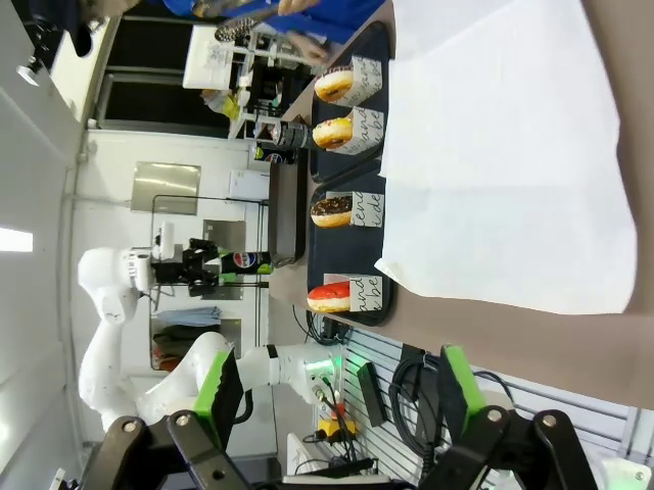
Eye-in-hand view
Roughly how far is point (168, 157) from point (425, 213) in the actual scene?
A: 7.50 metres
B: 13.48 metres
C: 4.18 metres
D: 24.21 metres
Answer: C
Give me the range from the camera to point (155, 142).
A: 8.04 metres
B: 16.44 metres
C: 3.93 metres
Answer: C
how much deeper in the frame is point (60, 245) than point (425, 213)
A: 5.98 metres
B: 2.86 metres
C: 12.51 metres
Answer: B
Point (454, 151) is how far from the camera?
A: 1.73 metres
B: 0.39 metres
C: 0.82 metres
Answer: B
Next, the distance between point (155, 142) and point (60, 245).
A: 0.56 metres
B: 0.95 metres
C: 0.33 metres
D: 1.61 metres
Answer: D
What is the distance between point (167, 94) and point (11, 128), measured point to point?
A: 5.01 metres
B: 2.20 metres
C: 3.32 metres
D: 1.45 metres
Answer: B
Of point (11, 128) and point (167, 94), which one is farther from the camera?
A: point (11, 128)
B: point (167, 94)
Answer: B
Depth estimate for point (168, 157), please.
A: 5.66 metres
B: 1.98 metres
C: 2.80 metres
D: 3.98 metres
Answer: D
